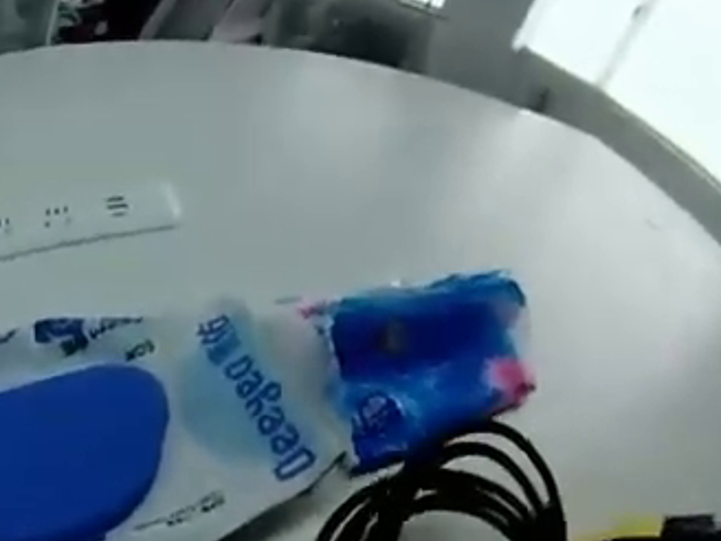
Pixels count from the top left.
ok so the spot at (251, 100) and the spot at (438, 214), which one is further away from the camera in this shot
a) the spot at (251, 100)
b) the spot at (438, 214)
a
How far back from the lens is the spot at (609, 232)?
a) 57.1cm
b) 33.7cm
a
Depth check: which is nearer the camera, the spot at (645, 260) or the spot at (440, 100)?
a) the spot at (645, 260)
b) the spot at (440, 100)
a
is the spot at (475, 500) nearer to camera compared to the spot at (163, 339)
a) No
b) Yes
b
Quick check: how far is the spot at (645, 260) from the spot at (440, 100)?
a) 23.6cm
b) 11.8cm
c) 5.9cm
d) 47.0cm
d
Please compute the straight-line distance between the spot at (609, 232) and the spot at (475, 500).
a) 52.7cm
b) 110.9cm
a
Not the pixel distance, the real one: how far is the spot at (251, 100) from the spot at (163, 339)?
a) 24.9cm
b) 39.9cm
b
